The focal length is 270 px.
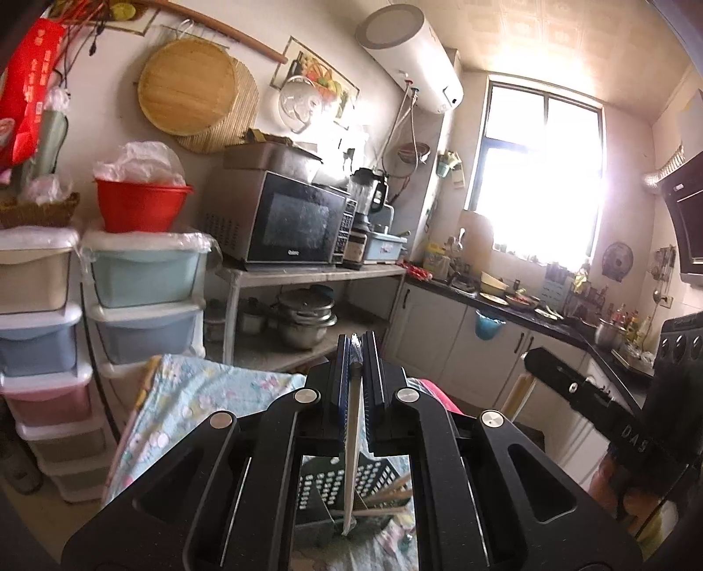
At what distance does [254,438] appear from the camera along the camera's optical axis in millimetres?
61

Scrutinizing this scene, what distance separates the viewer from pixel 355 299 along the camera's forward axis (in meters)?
1.826

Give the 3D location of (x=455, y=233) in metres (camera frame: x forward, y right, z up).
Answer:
(1.969, 0.812, 0.366)

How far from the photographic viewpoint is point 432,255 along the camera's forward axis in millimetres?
2000

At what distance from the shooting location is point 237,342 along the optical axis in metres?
0.970

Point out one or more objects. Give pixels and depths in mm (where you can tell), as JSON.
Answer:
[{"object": "single pale chopstick", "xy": [351, 453]}, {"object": "perforated utensil basket", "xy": [333, 478], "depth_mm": 294}]

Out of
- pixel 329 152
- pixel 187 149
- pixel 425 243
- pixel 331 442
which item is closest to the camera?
pixel 331 442

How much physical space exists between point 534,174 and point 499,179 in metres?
0.316

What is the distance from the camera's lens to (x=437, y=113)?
5.431 feet

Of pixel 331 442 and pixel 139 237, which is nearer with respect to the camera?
pixel 331 442

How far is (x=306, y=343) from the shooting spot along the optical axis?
1.059 m

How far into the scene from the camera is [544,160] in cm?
163.9

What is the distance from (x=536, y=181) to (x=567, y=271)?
755 millimetres

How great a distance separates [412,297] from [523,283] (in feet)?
2.916

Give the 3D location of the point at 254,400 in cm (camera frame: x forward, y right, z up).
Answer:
(52.7, -21.2, -26.4)

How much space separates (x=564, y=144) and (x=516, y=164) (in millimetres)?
535

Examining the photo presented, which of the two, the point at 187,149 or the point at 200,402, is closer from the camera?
the point at 200,402

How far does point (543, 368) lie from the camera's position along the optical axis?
130mm
